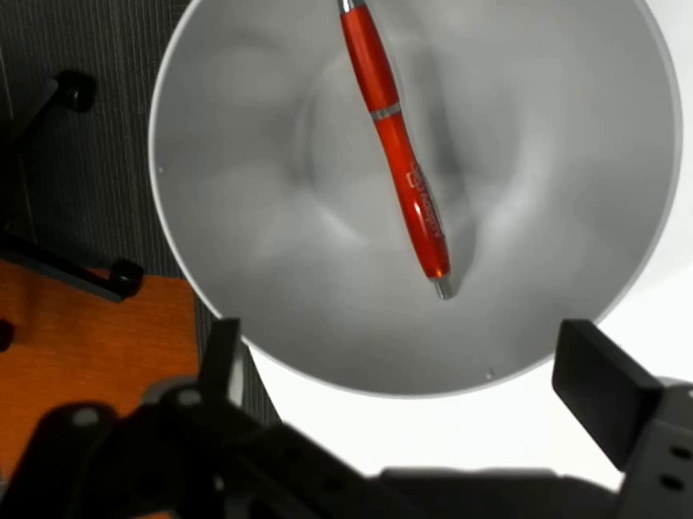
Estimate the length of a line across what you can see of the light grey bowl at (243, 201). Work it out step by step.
True span ≈ 17.3 cm
Opposite edges: (153, 192), (674, 192)
Apparent span = 674 - 153 = 521 px
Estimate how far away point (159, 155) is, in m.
0.201
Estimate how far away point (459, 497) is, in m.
0.090
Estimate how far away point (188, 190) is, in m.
0.225
